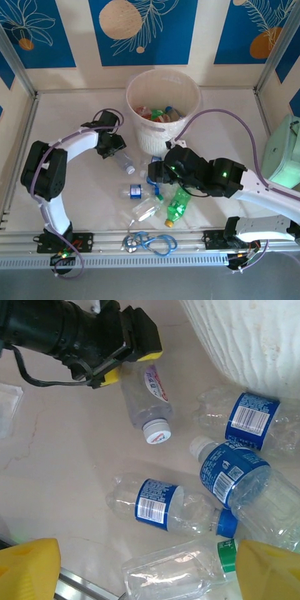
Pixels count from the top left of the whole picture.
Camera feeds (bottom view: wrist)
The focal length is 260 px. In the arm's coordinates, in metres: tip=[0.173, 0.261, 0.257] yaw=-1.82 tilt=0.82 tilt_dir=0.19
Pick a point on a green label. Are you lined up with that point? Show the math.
Green label: at (227, 555)
Going straight down, the gripper lands at: (229, 536)
Offset right in the picture: about -0.002 m
Offset up in the picture: about -0.018 m
Picture right, in the arm's axes = (cos(yaw), sin(yaw)) = (cos(-1.82), sin(-1.82)) = (-0.247, -0.969)
Picture up, in the arm's axes = (-sin(yaw), cos(yaw)) = (0.969, -0.247)
Move = offset right * picture right + offset up * picture up = -0.002 * (-0.247, -0.969) + (-0.018) * (0.969, -0.247) = (-0.017, 0.006) m
Goal = tip + move = (0.173, 0.261) + (-0.017, 0.006) = (0.156, 0.267) m
Length of the move = sqrt((-0.017)^2 + 0.006^2) = 0.018 m
Lined up (within 0.02 m)? 0.018 < 0.02, so yes
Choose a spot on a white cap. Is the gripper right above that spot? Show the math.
White cap: at (158, 432)
Going straight down, the gripper lands at: (229, 536)
Offset right in the picture: about -0.073 m
Offset up in the picture: about 0.124 m
Picture right, in the arm's axes = (cos(yaw), sin(yaw)) = (cos(-1.82), sin(-1.82)) = (-0.247, -0.969)
Picture up, in the arm's axes = (-sin(yaw), cos(yaw)) = (0.969, -0.247)
Move = offset right * picture right + offset up * picture up = -0.073 * (-0.247, -0.969) + 0.124 * (0.969, -0.247) = (0.138, 0.040) m
Goal = tip + move = (0.173, 0.261) + (0.138, 0.040) = (0.311, 0.301) m
Length of the move = sqrt(0.138^2 + 0.040^2) = 0.144 m
Lined up (within 0.02 m)? 0.144 >= 0.02, so no
